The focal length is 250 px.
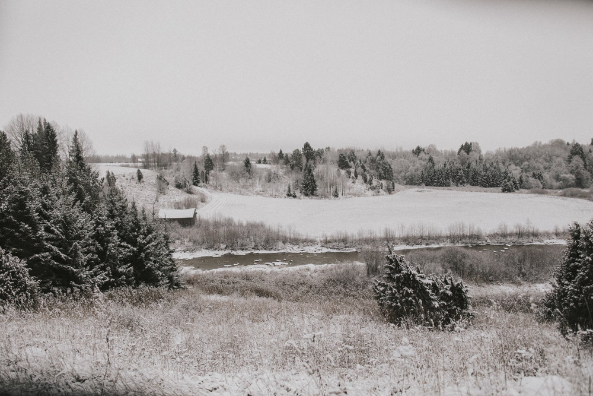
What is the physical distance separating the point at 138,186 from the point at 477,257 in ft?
196

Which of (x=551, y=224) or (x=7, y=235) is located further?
(x=551, y=224)

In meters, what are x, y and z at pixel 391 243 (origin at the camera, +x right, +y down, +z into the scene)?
(11.76, 5.57, 31.36)

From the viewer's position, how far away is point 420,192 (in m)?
67.6

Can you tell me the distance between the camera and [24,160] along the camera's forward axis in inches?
1101

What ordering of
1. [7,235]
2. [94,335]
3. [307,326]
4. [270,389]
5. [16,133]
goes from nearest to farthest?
[270,389] → [94,335] → [307,326] → [7,235] → [16,133]

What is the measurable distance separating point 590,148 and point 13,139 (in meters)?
130

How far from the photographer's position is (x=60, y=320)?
20.5 ft

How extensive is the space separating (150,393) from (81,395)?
0.76 meters

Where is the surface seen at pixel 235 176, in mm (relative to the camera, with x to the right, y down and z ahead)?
(-18972, -6848, 79250)

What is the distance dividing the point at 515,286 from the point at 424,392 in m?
22.8

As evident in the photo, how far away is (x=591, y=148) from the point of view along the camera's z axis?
68000 millimetres

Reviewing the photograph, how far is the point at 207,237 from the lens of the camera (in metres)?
32.6

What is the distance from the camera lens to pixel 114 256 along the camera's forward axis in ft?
38.6

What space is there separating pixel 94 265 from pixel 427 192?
7008 centimetres

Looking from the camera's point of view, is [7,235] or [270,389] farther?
[7,235]

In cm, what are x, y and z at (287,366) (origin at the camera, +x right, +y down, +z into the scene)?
(-16, 286, 433)

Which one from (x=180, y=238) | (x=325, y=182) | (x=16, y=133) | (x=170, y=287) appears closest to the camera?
(x=170, y=287)

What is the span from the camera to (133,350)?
4.59 metres

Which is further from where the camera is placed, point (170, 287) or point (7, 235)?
point (170, 287)

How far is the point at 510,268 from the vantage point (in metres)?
21.7

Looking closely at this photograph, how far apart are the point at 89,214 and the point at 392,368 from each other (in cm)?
1672

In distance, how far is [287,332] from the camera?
630cm
